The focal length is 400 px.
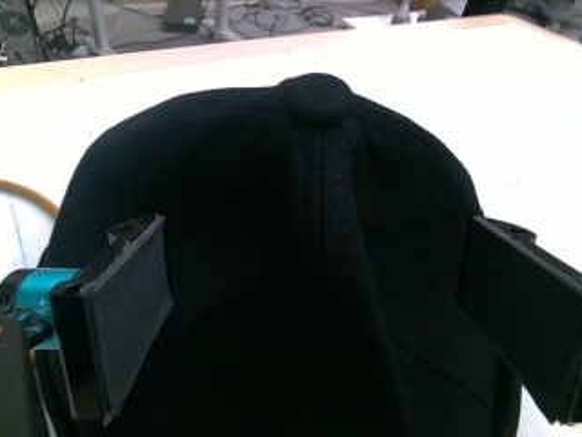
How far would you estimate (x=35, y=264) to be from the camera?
184mm

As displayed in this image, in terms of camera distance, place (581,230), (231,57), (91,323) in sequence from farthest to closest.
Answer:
(231,57), (581,230), (91,323)

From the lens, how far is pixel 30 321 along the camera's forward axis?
0.07 m

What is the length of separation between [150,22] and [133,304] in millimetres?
2361

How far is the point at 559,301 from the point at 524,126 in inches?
13.40

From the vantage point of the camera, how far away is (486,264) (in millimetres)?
93

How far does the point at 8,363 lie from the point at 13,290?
0.088 ft

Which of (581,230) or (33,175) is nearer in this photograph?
(33,175)

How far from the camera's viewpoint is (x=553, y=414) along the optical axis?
0.235ft

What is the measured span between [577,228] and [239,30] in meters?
2.24

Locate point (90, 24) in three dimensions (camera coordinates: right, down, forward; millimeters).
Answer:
(-920, -886, 1760)

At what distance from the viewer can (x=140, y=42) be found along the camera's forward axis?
6.117ft

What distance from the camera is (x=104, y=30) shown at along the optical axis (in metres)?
1.60

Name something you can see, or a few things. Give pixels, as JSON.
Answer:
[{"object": "cap", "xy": [291, 274]}]

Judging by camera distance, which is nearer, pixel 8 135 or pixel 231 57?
pixel 8 135

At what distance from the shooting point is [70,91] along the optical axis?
0.30 metres

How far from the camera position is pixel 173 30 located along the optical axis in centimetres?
201.7

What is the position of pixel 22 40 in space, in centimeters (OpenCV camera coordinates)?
(-93.2, -61.6, 132.7)
